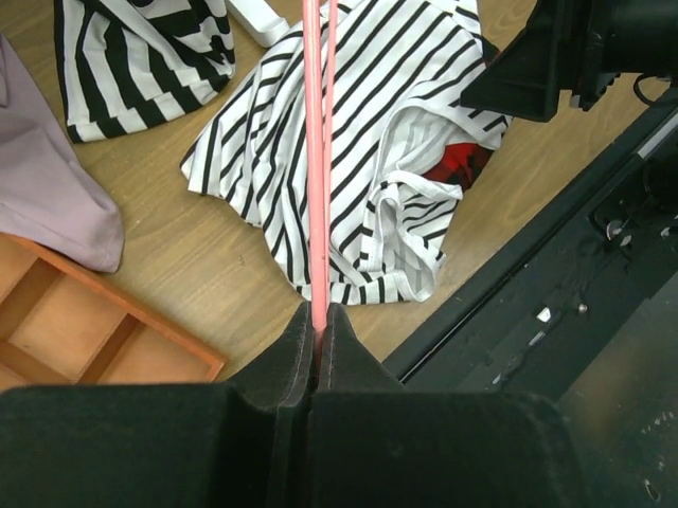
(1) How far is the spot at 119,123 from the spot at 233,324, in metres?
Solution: Approx. 0.219 m.
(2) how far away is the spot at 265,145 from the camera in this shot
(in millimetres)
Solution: Approx. 360 mm.
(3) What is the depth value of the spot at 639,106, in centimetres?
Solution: Approx. 49.7 cm.
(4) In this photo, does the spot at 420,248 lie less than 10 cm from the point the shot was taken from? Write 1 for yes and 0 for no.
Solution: 0
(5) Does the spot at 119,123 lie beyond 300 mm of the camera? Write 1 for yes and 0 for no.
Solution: 1
